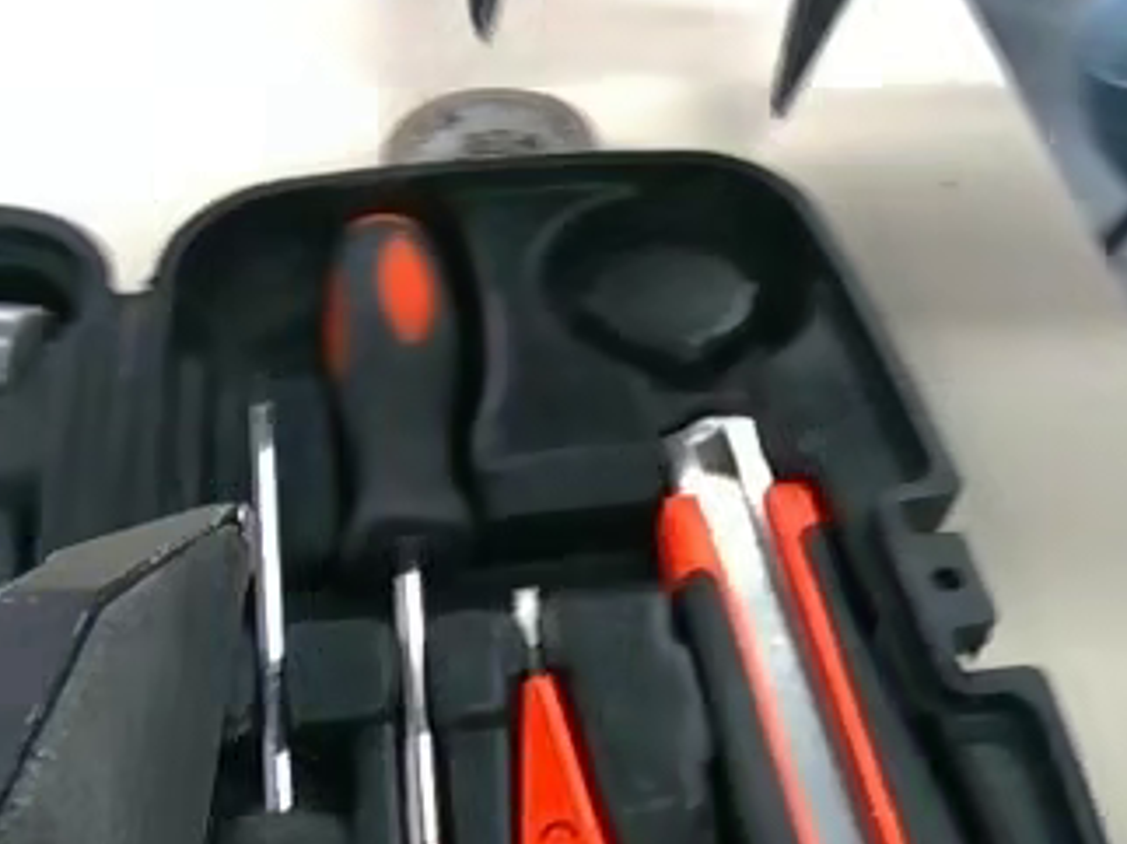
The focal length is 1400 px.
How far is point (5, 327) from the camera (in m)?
0.27
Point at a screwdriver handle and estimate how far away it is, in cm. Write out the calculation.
Pixel: (386, 313)
Opposite edges: (337, 394), (456, 386)
Apparent span = √((456 - 337)² + (394 - 386)²) = 119 px
Real span ≈ 2.2 cm
Distance from the camera = focal length · real span / apparent span = 1400 · 2.2 / 119 = 25.9 cm
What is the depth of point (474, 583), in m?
0.25
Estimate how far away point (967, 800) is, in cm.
21.0
